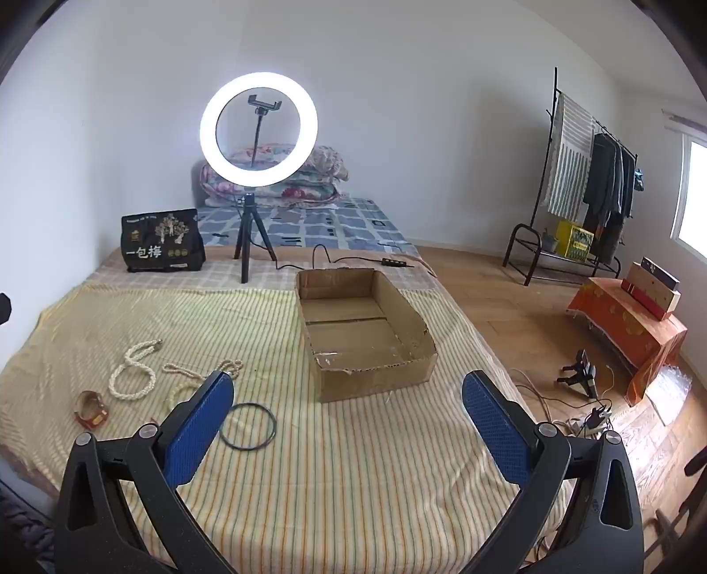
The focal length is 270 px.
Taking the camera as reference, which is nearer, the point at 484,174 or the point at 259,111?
the point at 259,111

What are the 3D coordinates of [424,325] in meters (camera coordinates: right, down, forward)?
(0.116, 0.049, 0.403)

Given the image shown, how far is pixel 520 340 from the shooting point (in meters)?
1.054

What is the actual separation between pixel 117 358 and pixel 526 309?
171.5 cm

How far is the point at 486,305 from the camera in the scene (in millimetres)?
1308

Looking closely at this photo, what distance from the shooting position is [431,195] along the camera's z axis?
5.954 ft

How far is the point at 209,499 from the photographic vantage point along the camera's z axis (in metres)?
0.191

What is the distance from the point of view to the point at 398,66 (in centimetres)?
131.4

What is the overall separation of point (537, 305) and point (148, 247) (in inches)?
73.97

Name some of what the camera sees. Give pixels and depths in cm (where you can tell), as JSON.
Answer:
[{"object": "black ring", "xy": [248, 426]}, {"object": "open cardboard box", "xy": [366, 331], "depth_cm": 46.5}, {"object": "orange-covered stand", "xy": [632, 326]}, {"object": "clothes rack", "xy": [553, 110]}]

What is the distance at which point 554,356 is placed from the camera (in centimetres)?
96.3

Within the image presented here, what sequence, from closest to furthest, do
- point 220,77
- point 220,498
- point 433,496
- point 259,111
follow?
1. point 220,498
2. point 433,496
3. point 259,111
4. point 220,77

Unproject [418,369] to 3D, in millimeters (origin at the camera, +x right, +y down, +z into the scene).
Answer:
(92, 99, 339)

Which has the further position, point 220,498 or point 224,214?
point 224,214

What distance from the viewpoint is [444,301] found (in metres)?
0.588

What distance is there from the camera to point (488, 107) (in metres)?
1.454

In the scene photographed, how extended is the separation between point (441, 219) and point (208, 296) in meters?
1.804

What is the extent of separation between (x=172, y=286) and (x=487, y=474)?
67.0 centimetres
